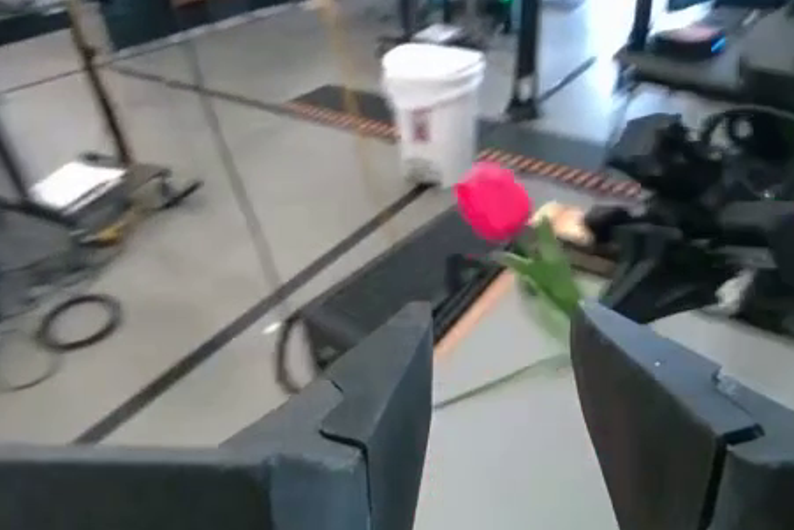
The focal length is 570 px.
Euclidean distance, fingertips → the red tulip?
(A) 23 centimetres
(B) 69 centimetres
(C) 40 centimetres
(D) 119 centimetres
(A) 23 centimetres
